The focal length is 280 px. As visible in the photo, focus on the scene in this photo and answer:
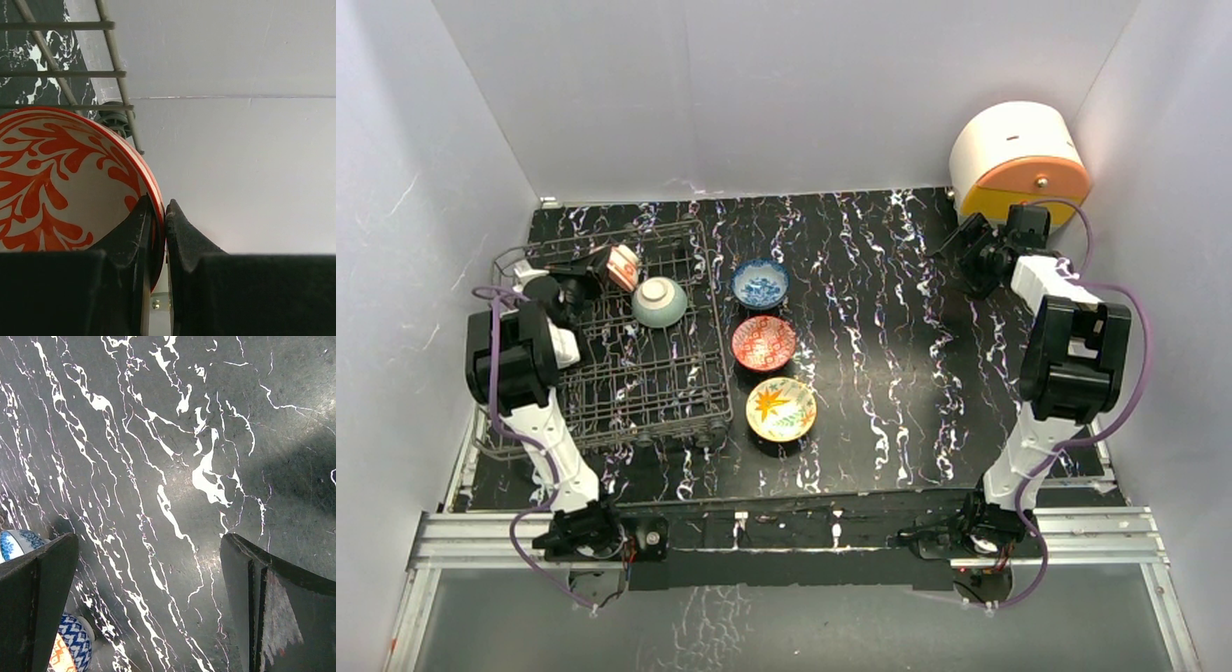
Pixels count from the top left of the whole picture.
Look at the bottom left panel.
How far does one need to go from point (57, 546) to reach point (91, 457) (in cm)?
20.4

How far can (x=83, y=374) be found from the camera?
0.893 feet

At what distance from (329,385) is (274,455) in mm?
47

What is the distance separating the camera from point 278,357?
15.8cm

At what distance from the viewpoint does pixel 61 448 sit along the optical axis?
0.339 meters

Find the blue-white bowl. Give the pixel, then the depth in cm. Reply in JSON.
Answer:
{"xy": [18, 543], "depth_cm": 37.0}

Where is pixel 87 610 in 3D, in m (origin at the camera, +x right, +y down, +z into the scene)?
(-0.127, 0.167, 0.427)

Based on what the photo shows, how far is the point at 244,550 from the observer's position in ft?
0.375

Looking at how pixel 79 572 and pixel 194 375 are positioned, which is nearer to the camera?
pixel 194 375

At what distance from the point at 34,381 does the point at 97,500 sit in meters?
0.168

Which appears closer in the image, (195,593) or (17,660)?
(17,660)

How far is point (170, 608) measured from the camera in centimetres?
29.0

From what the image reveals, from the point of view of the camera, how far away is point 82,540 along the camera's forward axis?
14.60 inches

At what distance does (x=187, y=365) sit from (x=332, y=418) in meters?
0.103

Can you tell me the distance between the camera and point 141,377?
227 mm

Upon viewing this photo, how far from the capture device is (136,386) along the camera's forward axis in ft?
0.764

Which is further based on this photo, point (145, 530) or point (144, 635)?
point (144, 635)

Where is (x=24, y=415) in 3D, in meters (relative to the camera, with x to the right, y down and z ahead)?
(-0.200, -0.123, 0.377)
